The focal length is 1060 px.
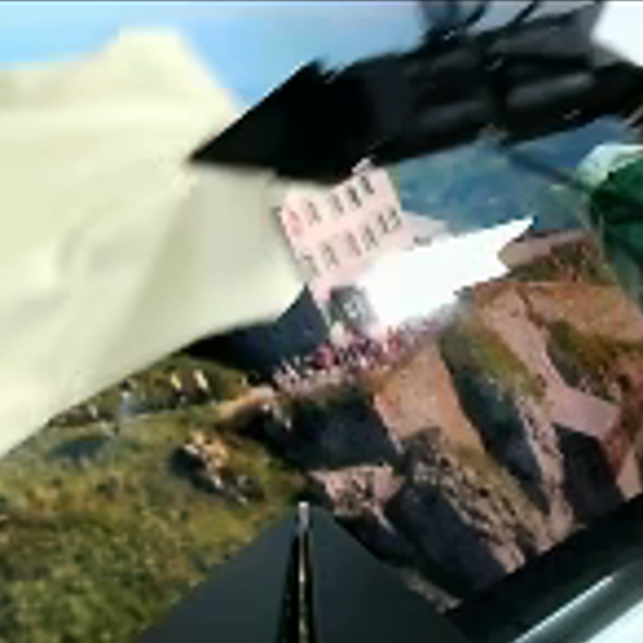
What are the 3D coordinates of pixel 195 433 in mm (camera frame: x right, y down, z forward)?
(-75, 67, 625)

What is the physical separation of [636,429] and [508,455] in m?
0.158

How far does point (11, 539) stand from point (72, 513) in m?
0.038

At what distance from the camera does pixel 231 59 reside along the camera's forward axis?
74.3 cm

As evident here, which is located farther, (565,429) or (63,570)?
(565,429)

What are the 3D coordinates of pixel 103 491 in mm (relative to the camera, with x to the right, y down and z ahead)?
(-120, 93, 576)

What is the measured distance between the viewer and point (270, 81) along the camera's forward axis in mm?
765

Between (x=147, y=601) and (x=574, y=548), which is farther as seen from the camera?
(x=574, y=548)

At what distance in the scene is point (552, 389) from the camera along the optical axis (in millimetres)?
831

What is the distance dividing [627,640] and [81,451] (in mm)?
443

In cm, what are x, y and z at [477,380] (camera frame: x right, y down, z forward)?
(11.5, 4.4, 78.4)

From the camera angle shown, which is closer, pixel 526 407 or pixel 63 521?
pixel 63 521

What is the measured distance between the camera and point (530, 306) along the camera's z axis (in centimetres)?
84.7

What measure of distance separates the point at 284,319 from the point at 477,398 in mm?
173

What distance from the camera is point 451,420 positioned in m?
0.755

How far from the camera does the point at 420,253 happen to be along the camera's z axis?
2.596 ft

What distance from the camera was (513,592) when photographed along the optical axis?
0.742 metres

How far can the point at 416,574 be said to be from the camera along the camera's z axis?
69.0 cm

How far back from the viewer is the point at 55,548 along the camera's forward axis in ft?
1.795

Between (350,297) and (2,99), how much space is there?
0.264 m

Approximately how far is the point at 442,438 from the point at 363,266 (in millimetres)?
134
